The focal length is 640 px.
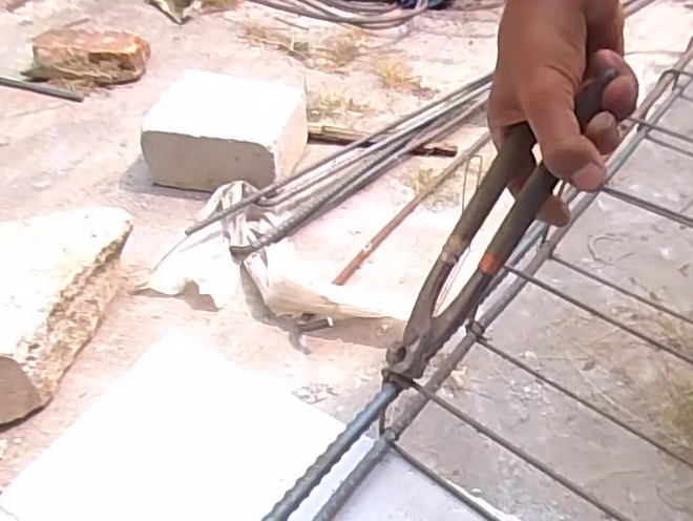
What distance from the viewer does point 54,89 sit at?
1056 mm

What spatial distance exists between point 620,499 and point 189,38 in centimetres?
105.0

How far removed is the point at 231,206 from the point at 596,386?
0.47 m

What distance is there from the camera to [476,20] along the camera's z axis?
4.269 feet

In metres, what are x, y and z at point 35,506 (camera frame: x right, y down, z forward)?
(-0.220, 0.174, 0.451)

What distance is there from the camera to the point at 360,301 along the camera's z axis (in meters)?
0.70

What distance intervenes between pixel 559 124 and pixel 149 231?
1.977ft

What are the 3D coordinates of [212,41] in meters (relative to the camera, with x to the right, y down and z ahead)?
(-0.252, -0.413, 1.204)

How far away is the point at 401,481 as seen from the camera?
0.48 metres

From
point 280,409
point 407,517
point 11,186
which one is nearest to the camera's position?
point 407,517

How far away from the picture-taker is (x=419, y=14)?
1302 mm

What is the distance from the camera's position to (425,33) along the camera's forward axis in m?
1.27

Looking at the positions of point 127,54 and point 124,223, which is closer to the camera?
point 124,223

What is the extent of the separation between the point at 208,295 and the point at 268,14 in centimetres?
77.2

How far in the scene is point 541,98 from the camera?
1.171ft

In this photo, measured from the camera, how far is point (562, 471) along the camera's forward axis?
605 mm

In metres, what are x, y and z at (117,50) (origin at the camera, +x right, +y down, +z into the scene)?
(-0.390, -0.356, 1.085)

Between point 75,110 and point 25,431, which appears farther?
point 75,110

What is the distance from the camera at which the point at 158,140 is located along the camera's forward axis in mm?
833

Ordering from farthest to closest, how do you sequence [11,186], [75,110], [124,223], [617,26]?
1. [75,110]
2. [11,186]
3. [124,223]
4. [617,26]

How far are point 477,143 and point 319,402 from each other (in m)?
0.52

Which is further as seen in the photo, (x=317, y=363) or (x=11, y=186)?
(x=11, y=186)

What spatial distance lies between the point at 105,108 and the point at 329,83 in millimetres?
373
